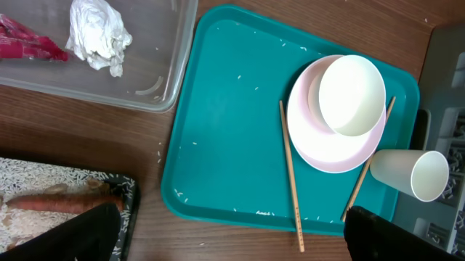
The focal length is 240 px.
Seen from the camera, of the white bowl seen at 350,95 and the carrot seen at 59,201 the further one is the white bowl.
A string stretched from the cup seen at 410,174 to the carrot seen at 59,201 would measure 47.3 centimeters.
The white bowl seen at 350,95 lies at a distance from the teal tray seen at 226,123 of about 21.2 centimeters.
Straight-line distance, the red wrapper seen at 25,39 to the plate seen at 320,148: 40.3 centimeters.
